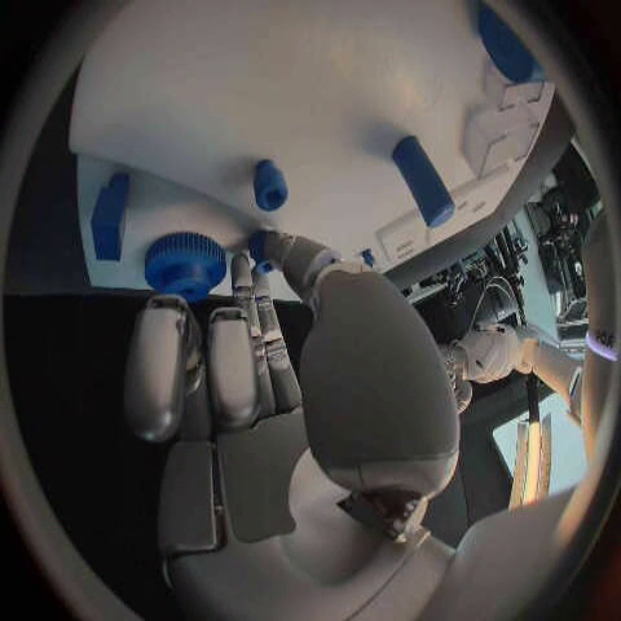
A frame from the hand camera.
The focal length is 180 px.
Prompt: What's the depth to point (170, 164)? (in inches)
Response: Looks like 1.7 in.

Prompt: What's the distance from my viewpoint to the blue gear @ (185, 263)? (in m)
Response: About 0.095 m from the camera.

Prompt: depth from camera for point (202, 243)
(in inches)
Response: 3.8 in.

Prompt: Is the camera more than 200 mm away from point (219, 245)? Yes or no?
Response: no

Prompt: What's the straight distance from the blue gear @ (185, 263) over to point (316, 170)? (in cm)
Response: Estimated: 9.0 cm.

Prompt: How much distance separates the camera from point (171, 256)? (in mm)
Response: Somewhere near 85 mm.

